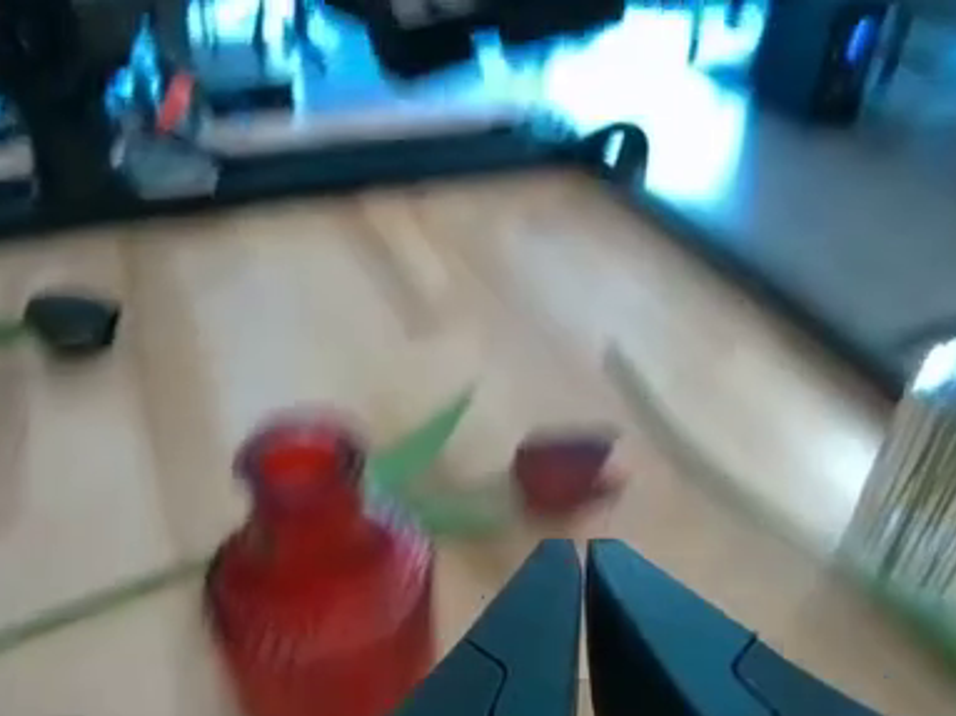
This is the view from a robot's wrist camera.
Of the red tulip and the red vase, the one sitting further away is the red tulip.
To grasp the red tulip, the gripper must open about 4 centimetres.
